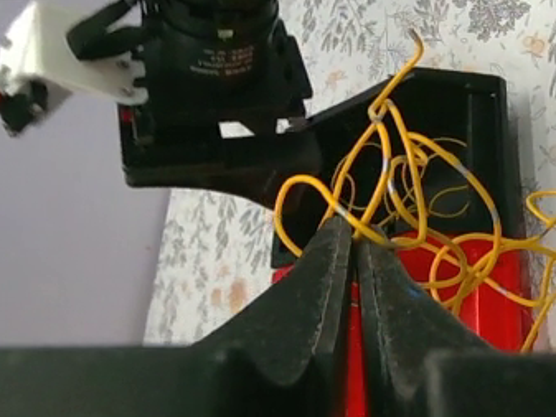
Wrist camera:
<question>Determine the distance from the spot at [512, 391] to the spot at [522, 300]. Answer in meters.</question>
<answer>That's roughly 0.370 m.</answer>
<question>distance the spot at [48, 35] and the spot at [195, 243]
Answer in meters.</question>
<answer>Roughly 0.470 m in a straight line.</answer>
<question>Tell me how far it is between the spot at [459, 195] and the spot at [518, 140]. Answer in meters.</question>
<answer>Estimated: 0.067 m.</answer>
